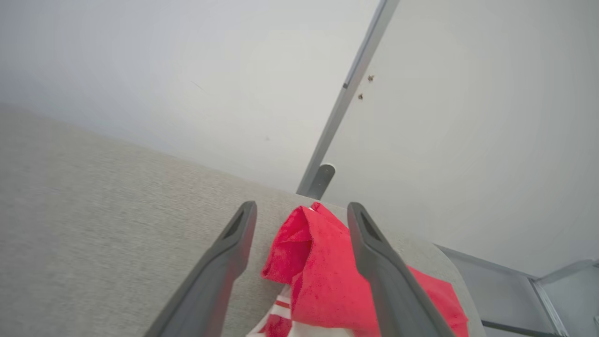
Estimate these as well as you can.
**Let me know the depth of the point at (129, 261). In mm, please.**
199 mm or so.

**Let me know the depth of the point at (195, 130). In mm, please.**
480 mm or so.

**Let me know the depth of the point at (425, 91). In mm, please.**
503 mm or so.

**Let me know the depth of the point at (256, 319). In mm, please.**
200 mm or so.

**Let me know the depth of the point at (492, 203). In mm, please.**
691 mm or so.

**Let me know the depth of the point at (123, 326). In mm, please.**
167 mm or so.

